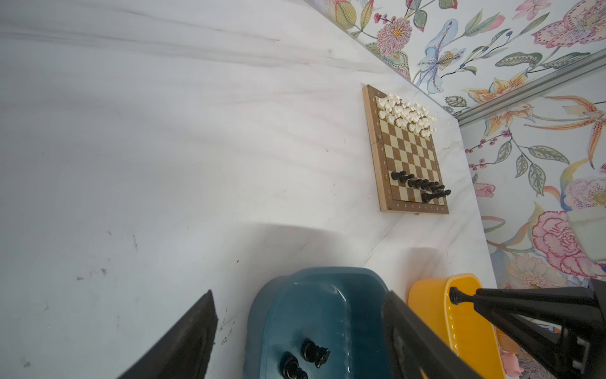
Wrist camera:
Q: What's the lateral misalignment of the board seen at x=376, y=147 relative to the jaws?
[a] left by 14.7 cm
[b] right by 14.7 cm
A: [b] right by 14.7 cm
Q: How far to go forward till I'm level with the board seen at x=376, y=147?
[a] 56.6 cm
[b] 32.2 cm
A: [b] 32.2 cm
